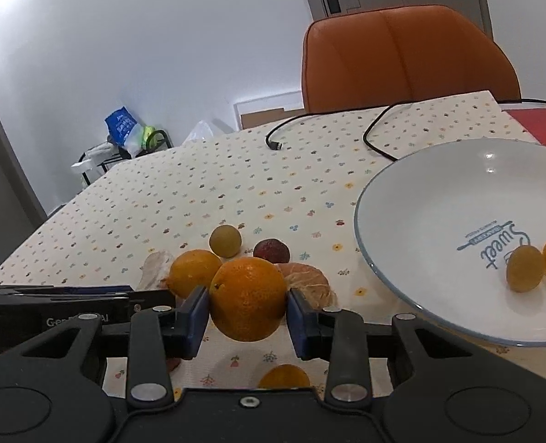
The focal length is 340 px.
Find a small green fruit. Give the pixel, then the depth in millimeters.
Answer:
(525,268), 148 millimeters

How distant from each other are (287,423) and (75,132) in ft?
8.167

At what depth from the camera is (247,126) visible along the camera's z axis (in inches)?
67.61

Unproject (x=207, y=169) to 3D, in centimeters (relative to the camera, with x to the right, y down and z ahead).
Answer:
(-8.7, -7.0, 44.6)

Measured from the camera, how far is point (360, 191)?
300 mm

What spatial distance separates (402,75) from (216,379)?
0.635 meters

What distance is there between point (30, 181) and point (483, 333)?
3007 millimetres

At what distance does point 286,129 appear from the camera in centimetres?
49.9

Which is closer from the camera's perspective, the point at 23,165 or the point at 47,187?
the point at 23,165

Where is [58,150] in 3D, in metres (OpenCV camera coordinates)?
(-1.590, -0.524, 2.153)

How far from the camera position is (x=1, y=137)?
1953mm

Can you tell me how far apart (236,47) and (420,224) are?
1613 mm

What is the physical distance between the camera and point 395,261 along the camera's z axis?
18.9cm

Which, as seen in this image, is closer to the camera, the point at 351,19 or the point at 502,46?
the point at 351,19

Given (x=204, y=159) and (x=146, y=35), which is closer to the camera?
(x=204, y=159)

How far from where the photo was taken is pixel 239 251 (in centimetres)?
27.0

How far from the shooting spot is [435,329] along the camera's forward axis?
0.081m

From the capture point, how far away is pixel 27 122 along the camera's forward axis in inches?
81.45

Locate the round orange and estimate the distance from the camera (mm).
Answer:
[249,298], 123 mm
